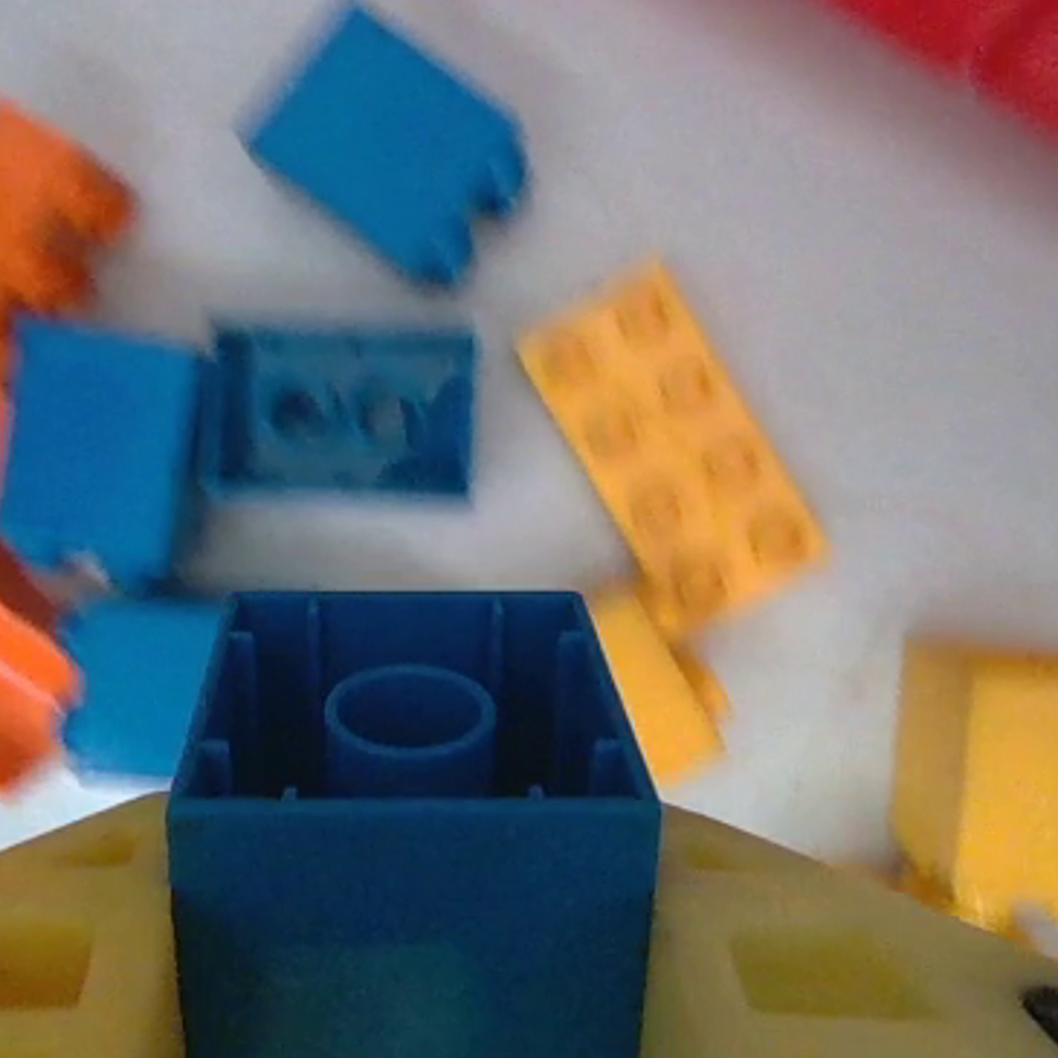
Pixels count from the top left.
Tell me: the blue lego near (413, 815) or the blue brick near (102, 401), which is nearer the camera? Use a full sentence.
Of the blue lego near (413, 815) and the blue brick near (102, 401), the one in front from the camera's view is the blue lego.
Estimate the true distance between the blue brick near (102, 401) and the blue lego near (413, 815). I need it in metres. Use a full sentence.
The straight-line distance between the blue brick near (102, 401) and the blue lego near (413, 815) is 0.140 metres.
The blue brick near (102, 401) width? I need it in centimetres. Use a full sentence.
From the image, the width of the blue brick near (102, 401) is estimated at 3.3 centimetres.
